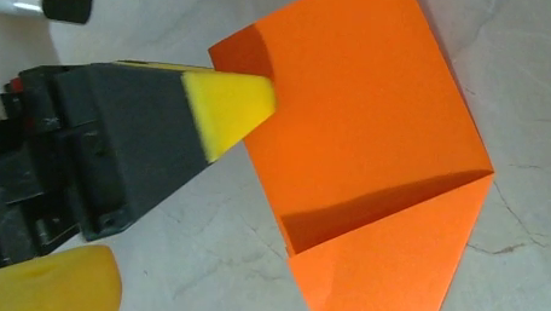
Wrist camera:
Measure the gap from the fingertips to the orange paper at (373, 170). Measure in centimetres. About 10.1 cm from the orange paper at (373, 170).
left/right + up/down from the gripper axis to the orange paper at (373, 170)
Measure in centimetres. Go 0.9 cm right and 4.2 cm down.
